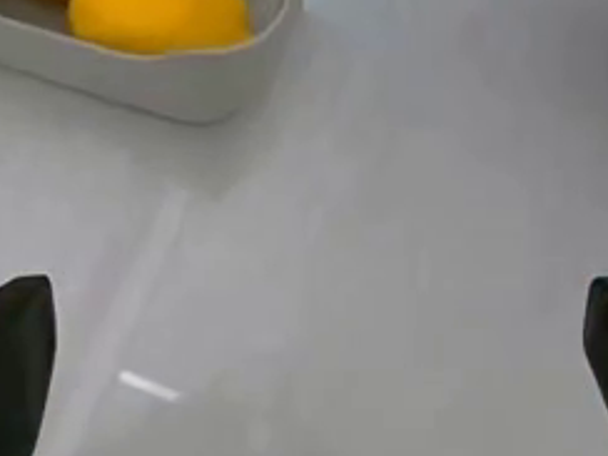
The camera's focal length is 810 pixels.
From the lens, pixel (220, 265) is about 31 centimeters away.
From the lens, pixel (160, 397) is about 30 centimeters away.
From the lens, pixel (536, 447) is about 31 centimeters away.
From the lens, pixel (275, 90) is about 33 centimeters away.
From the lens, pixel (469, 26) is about 35 centimeters away.
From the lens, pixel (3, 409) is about 9 centimeters away.
